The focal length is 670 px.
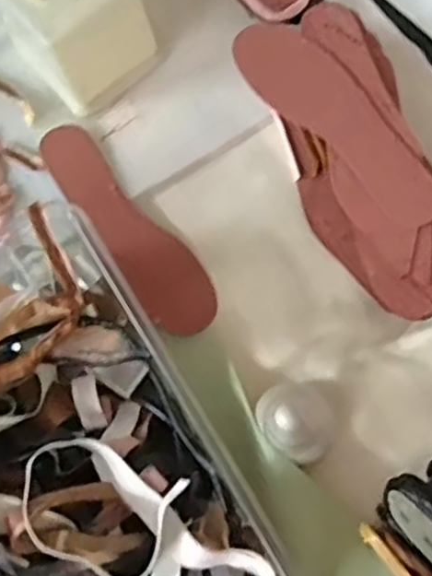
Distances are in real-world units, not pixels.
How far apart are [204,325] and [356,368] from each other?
0.134 m

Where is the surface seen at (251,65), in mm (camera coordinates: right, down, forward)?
(32, -198, 587)

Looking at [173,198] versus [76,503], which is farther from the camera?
[173,198]

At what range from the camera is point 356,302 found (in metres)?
0.591

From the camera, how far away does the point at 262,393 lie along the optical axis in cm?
56.2

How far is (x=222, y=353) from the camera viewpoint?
578 millimetres

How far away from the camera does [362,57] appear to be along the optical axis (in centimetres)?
58.7

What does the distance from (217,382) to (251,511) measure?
0.134m

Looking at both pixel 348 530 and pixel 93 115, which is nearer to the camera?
pixel 348 530

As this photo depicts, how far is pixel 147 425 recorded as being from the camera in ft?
1.743

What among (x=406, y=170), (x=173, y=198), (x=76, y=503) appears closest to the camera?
(x=76, y=503)

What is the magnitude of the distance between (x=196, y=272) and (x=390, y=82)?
24.6 cm

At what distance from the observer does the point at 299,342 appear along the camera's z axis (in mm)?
582

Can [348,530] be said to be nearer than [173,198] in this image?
Yes

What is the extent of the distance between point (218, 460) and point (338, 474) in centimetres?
12.3

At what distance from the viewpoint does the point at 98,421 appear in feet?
1.760

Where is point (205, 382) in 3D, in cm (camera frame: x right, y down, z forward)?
(-0.8, 7.8, 56.9)

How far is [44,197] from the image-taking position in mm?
624

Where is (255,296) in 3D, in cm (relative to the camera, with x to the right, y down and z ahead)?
(3.5, 0.7, 59.5)

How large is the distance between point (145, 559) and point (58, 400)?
138 mm

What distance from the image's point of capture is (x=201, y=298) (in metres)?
0.598

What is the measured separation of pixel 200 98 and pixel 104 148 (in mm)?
106

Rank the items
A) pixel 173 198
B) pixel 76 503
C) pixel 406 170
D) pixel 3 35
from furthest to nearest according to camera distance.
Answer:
pixel 3 35 > pixel 173 198 > pixel 406 170 > pixel 76 503
